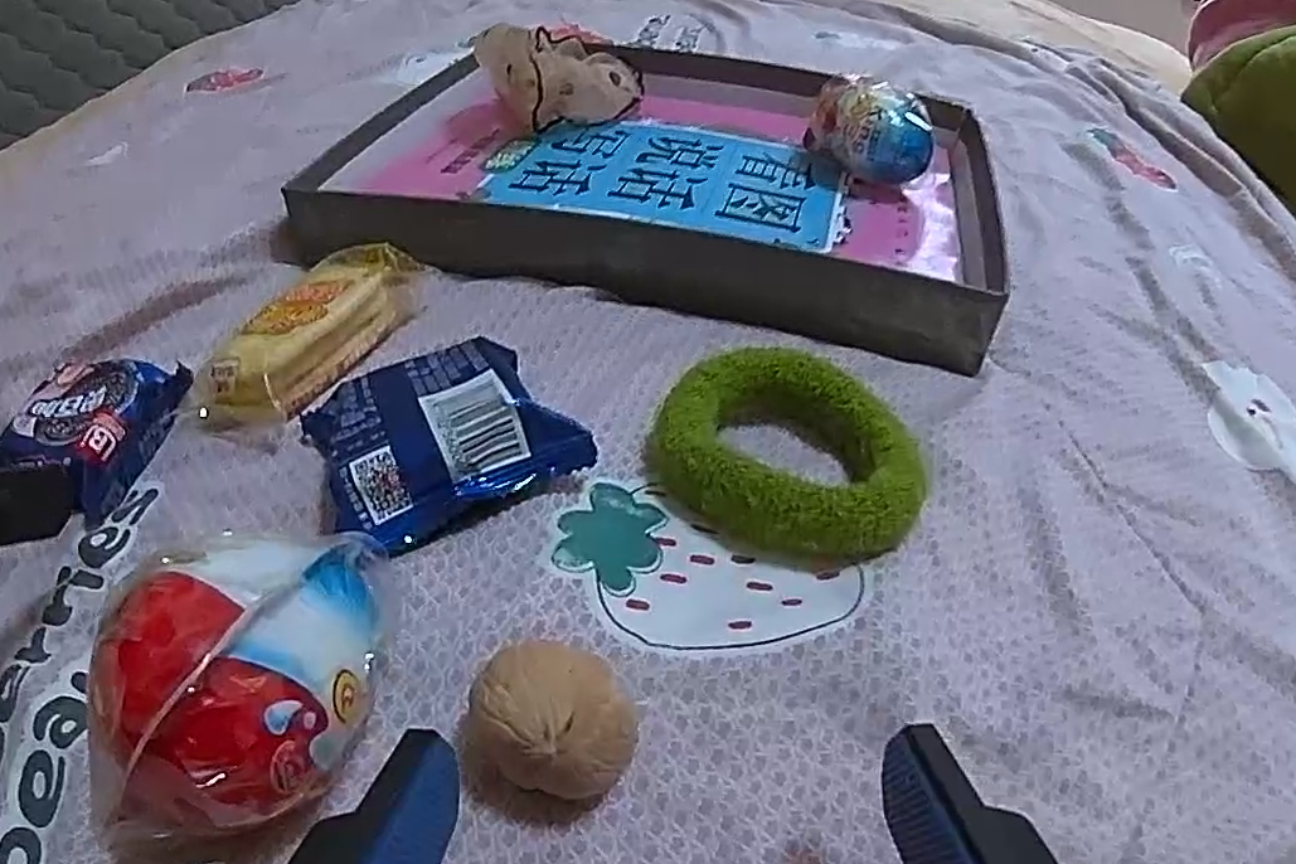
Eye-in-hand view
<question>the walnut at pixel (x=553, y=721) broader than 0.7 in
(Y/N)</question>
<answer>Y</answer>
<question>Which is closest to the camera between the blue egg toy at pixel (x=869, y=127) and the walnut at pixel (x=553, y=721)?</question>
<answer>walnut</answer>
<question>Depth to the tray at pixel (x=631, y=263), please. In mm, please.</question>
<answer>275</answer>
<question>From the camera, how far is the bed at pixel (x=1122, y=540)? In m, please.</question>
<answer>0.208</answer>
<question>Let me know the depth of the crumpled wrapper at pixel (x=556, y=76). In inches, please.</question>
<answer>13.5</answer>
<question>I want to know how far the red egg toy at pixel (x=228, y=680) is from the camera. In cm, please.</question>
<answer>10.6</answer>
